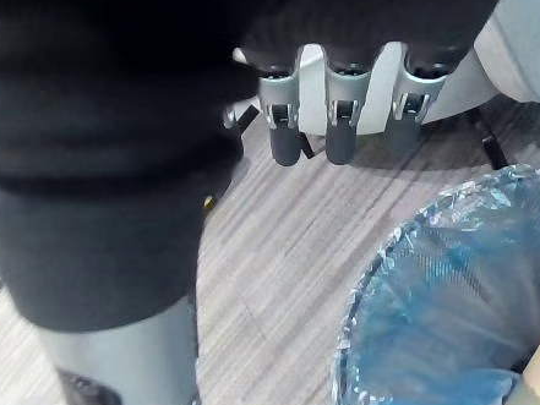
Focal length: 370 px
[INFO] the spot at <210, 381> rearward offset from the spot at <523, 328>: 0.40 m
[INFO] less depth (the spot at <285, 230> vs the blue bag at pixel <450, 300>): The blue bag at pixel <450, 300>
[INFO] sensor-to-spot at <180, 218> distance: 0.05 m
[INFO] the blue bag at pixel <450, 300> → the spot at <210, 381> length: 0.56 m
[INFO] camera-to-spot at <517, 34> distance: 0.39 m
